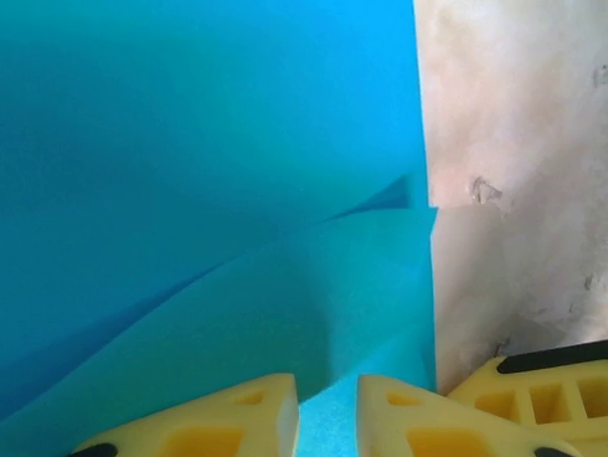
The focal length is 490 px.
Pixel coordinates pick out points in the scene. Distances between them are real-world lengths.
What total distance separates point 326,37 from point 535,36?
2.33 inches

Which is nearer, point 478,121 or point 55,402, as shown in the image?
point 55,402

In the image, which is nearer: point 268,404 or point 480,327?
point 268,404

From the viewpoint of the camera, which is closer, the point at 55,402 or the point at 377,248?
the point at 55,402

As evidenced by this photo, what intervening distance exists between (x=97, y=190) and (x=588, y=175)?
13.5cm

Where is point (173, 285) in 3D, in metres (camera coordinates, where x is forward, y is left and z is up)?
(0.072, 0.019, -0.008)

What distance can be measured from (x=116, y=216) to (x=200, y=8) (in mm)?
29

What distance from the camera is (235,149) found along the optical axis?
0.071m

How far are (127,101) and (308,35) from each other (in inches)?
1.12

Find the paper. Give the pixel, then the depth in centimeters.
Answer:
(180, 127), 6.5 centimeters

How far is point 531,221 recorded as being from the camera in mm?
128

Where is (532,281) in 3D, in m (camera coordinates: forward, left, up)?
(0.139, -0.066, -0.015)

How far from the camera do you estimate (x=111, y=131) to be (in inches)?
2.38

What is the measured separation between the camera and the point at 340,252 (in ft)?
0.291

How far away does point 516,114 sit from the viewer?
11.0cm

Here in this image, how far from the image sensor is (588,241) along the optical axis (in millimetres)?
153

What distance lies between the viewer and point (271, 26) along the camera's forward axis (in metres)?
0.068

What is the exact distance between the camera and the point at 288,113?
7.4cm
